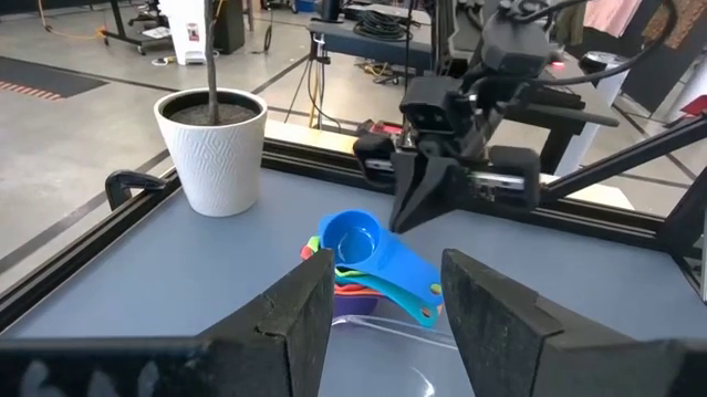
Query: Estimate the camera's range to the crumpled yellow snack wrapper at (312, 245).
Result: The camera can't see the crumpled yellow snack wrapper from here.
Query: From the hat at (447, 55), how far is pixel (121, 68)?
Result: The camera can't see the hat from here.
